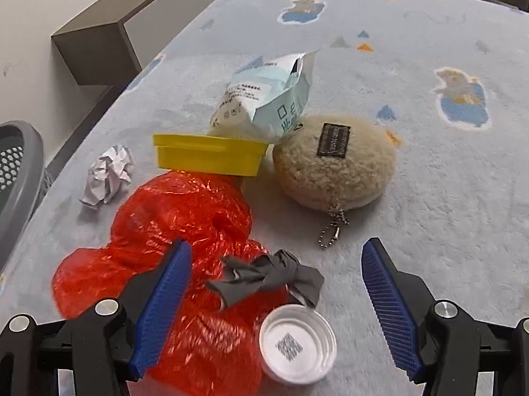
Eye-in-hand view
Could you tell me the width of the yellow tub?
roughly 1.9cm
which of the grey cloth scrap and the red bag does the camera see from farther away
the grey cloth scrap
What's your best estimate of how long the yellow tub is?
roughly 6.0cm
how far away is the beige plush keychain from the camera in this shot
roughly 17.1cm
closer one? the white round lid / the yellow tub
the white round lid
